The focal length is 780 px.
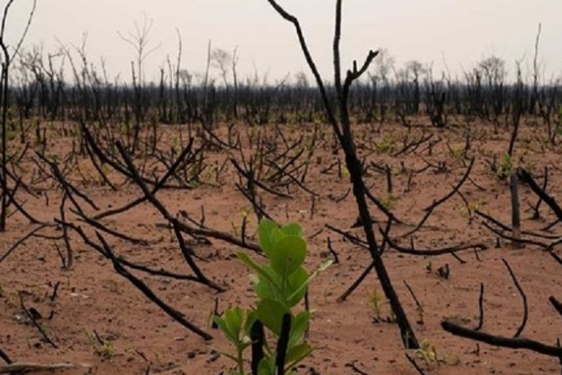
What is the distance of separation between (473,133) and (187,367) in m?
8.16

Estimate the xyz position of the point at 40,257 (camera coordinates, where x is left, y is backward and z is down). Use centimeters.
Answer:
(113, -365, 33)

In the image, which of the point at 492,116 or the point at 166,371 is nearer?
the point at 166,371

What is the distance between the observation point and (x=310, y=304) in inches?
118

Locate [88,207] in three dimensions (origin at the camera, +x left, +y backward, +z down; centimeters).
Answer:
(129, -521, 14)

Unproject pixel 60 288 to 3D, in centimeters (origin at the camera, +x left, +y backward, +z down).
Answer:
(89, -314, 41)

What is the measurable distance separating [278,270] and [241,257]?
10 centimetres

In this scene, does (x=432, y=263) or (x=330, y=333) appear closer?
(x=330, y=333)

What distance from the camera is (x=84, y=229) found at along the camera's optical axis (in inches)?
167

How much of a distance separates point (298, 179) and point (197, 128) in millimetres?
3125

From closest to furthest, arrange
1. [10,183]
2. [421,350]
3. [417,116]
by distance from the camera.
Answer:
[421,350], [10,183], [417,116]

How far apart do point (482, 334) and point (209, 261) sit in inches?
109

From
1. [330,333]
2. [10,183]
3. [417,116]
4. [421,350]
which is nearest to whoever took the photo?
[421,350]

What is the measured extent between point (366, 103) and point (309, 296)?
1324 cm

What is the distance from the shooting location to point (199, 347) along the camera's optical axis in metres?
2.52

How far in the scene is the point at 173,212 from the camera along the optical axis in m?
5.10

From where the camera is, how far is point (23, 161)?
725 cm

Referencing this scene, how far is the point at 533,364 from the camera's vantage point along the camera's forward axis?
2233mm

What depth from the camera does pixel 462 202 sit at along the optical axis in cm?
536

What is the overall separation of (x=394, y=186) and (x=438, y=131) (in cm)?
462

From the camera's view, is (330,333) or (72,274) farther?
(72,274)

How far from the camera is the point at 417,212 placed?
16.8 ft

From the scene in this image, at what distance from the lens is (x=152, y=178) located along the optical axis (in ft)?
21.9
